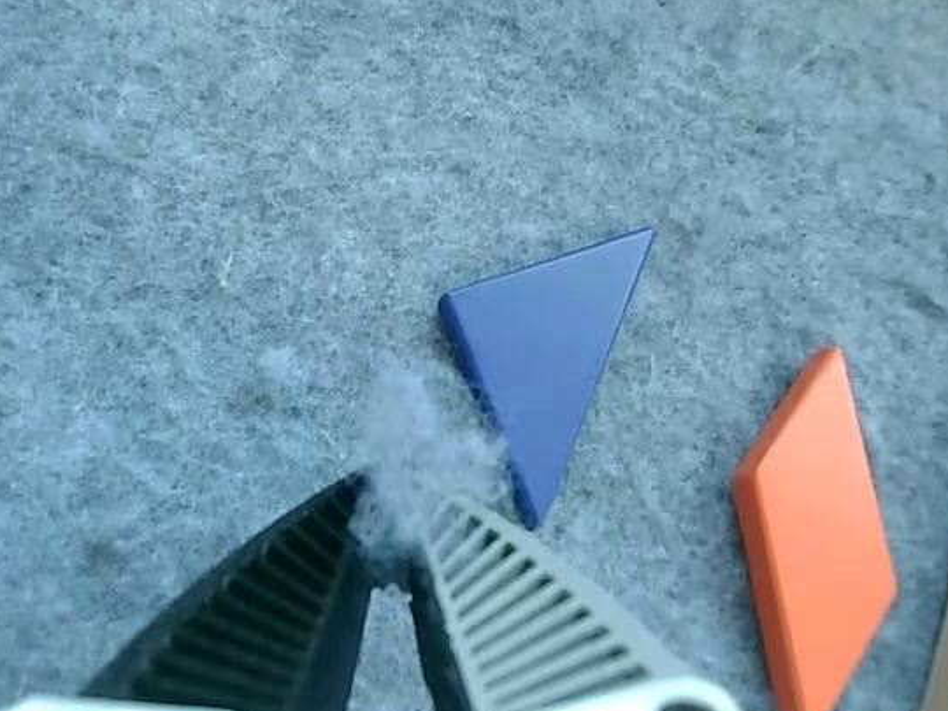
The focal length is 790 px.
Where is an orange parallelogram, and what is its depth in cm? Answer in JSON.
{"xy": [813, 543], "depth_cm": 14.4}
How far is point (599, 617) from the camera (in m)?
0.091
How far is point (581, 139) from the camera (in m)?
0.166
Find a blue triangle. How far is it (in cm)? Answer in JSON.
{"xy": [546, 350], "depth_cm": 14.6}
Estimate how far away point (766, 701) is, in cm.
14.4
